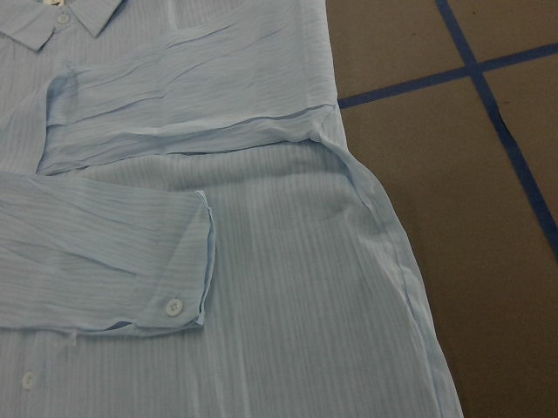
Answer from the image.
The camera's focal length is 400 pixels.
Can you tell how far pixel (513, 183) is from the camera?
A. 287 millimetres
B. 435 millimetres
A.
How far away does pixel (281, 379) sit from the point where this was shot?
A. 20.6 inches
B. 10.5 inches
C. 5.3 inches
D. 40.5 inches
B.
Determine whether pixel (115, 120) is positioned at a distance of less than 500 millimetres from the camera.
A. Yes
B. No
A.
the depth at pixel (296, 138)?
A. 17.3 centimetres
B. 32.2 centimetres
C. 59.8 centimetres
B.
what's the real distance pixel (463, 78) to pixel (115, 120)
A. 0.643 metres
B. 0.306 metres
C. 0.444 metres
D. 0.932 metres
B.
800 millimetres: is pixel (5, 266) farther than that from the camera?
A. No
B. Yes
A.
